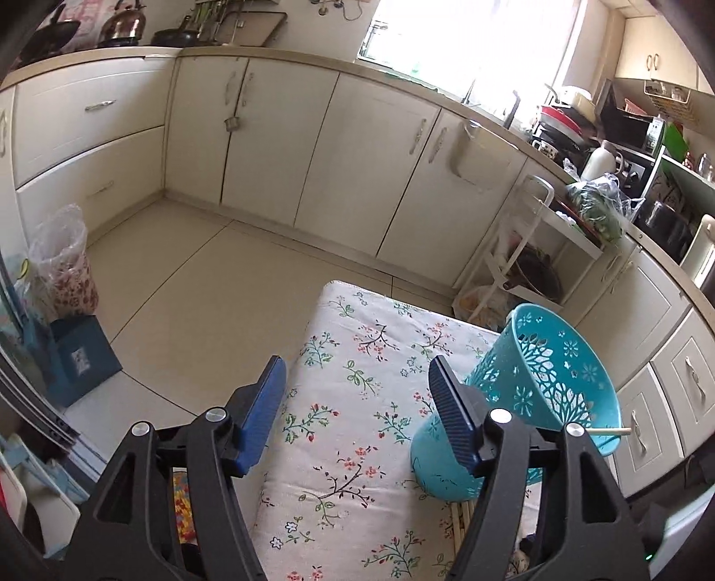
Along the camera's viewing axis, the surface at (390,204) is 100.6 centimeters out.
The surface at (433,228) is at a depth of 103.4 centimeters.
The bench at (358,447) has a depth from the camera of 21.3 centimeters.
The segment joining the bench at (358,447) and the surface at (456,206) has a length of 95.3 centimeters.
Seen from the camera, the surface at (474,288) lies at a depth of 99.2 centimeters.
